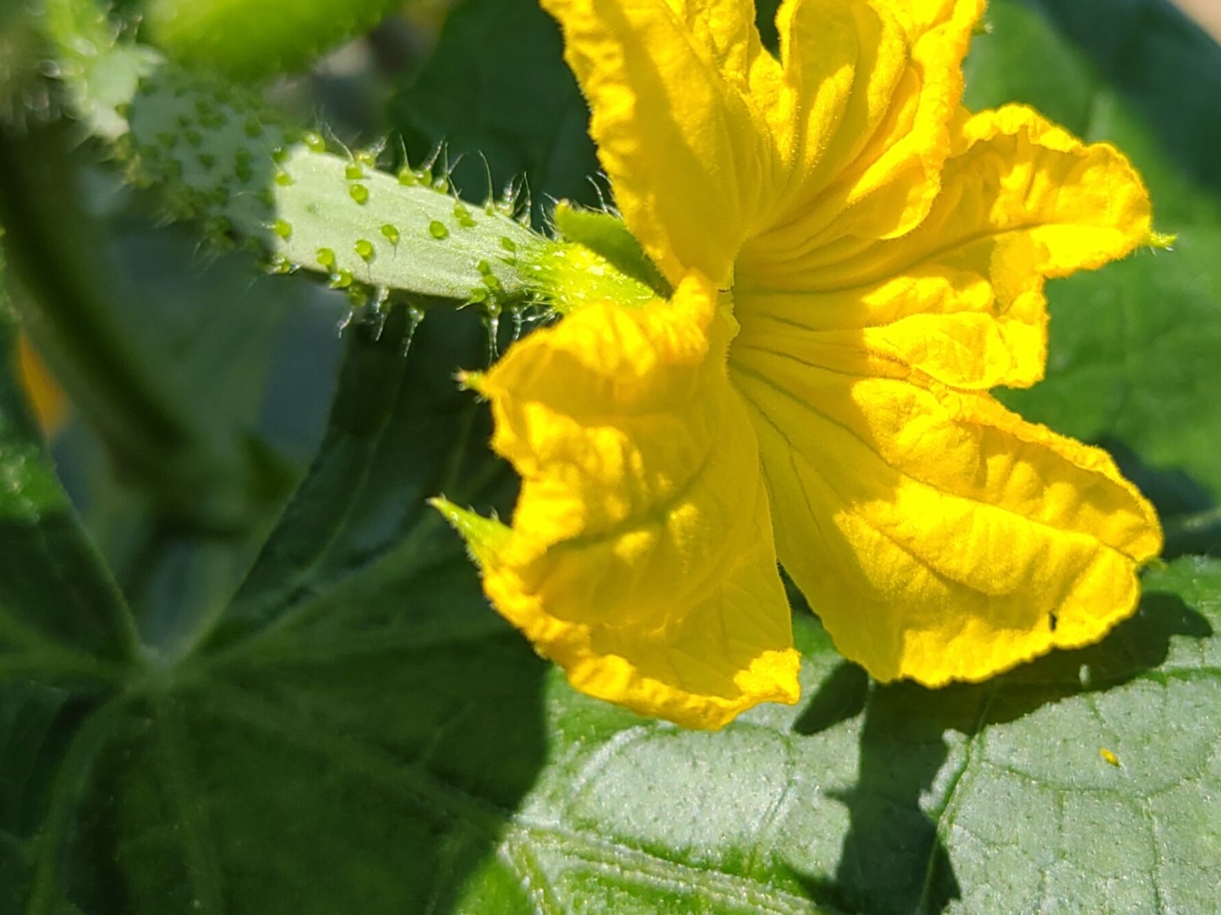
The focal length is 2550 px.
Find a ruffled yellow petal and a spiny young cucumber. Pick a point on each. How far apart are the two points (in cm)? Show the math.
Ruffled yellow petal: at (641, 56), depth ≈ 12.4 cm
Spiny young cucumber: at (307, 178), depth ≈ 14.3 cm
Offset across the image ≈ 2.0 cm
Depth offset = 14.3 − 12.4 = 1.9 cm
Total distance = √(offset across the image² + depth offset²) = √(2.0² + 1.9²) = 2.8 cm
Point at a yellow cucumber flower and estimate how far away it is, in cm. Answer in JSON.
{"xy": [795, 331], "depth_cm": 13.9}
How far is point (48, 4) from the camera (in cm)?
16.6
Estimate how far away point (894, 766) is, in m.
0.141
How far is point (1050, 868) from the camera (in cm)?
13.7
